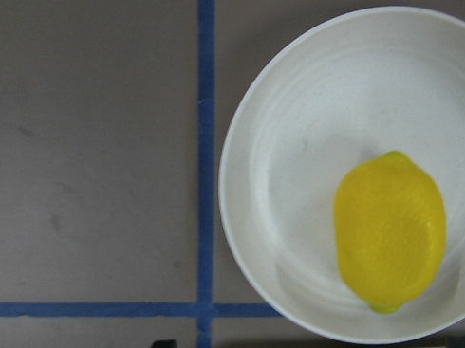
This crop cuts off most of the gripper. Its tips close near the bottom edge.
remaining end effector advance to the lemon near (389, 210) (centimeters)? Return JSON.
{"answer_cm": 8.7}
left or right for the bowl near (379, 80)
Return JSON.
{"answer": "right"}
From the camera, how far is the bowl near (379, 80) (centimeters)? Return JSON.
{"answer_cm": 26.8}
